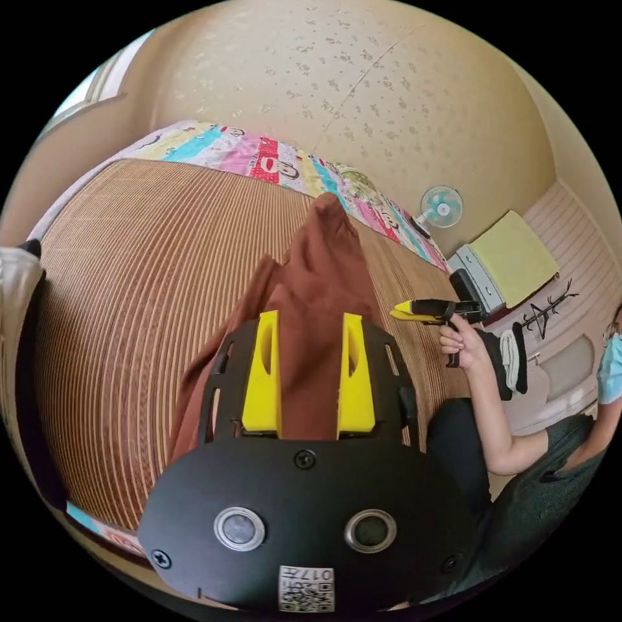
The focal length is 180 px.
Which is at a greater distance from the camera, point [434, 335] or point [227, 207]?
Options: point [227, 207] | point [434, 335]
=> point [434, 335]
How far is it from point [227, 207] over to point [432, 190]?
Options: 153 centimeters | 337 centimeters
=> 153 centimeters
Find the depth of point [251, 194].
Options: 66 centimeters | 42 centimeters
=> 42 centimeters
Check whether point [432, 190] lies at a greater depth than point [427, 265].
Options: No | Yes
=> Yes
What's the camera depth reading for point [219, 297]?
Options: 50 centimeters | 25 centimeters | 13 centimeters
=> 25 centimeters
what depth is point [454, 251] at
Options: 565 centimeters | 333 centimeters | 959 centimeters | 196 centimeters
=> 196 centimeters
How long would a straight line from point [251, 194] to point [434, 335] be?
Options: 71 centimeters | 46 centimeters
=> 71 centimeters
